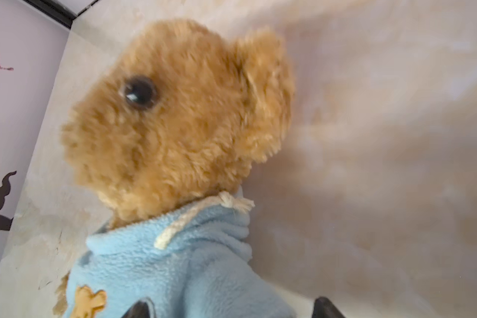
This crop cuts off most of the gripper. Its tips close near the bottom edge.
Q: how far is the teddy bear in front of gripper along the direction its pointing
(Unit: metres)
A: 0.067
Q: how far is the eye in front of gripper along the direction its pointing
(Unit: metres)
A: 0.073
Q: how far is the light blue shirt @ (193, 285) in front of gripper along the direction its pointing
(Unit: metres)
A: 0.018
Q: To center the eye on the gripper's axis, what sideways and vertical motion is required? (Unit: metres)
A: left by 0.045, then up by 0.063
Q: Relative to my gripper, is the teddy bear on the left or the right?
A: left
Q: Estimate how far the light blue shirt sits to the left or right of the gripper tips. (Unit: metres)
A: left by 0.015
